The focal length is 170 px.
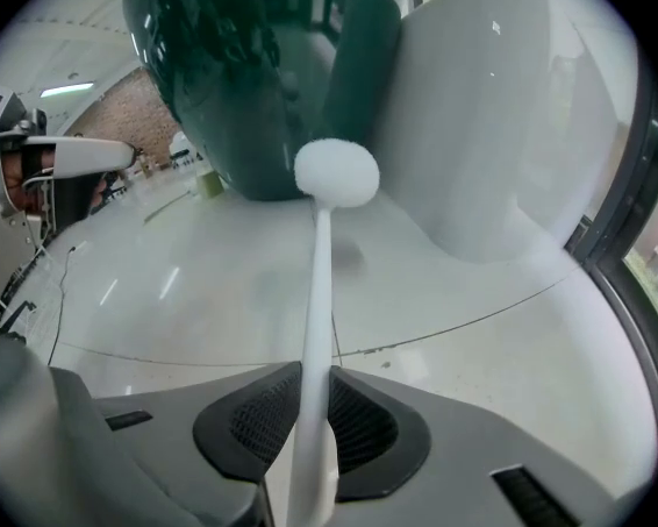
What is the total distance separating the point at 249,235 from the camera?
674 mm

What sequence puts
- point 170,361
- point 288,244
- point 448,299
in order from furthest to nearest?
1. point 288,244
2. point 448,299
3. point 170,361

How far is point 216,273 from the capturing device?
1.713 ft

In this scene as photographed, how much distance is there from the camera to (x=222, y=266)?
1.789 feet

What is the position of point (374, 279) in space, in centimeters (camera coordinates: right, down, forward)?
(13.9, 4.9, 52.5)

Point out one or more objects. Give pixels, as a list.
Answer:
- handle (317,325)

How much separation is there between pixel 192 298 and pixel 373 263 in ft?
1.947

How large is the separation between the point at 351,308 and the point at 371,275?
0.457 ft

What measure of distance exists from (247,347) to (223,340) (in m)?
0.068

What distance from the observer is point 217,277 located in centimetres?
51.2

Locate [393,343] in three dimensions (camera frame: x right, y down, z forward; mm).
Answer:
(153, 186, 379)

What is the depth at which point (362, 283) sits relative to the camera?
515 millimetres

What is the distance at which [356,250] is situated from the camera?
621mm

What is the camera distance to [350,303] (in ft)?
1.526

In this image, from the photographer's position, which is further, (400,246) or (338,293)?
(400,246)

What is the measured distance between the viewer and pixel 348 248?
630 millimetres

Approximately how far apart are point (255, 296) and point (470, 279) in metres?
0.702
